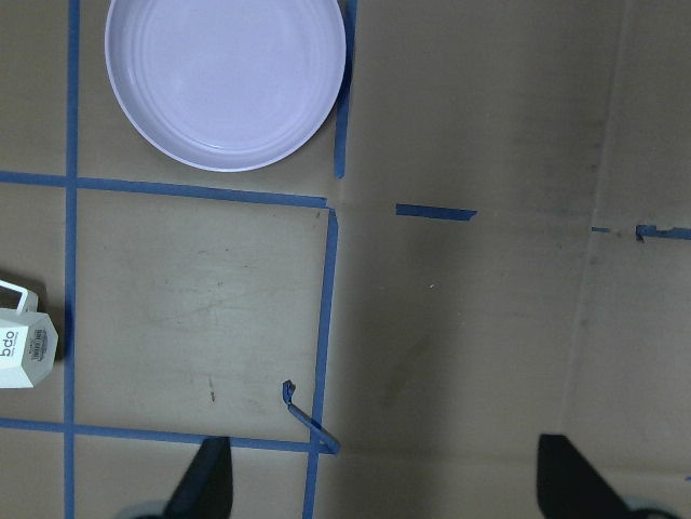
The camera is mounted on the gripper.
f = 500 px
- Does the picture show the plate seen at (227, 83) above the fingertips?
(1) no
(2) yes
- (2)
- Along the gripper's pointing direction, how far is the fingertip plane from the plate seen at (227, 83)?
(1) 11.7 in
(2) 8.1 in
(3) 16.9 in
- (1)
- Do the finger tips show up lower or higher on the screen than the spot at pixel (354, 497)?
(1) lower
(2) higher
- (2)
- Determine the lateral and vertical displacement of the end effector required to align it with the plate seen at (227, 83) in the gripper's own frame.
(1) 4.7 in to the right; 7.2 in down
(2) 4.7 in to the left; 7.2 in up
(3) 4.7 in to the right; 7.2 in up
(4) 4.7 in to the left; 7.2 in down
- (2)
